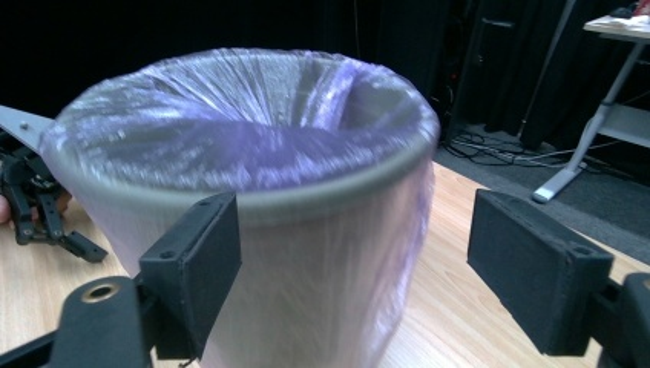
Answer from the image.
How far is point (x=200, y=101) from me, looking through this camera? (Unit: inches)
10 inches

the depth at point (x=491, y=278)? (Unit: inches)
4 inches

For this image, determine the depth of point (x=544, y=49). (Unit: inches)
68 inches

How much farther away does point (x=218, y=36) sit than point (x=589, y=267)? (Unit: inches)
46 inches

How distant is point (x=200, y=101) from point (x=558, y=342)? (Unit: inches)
10 inches

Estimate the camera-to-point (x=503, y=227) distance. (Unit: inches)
3 inches

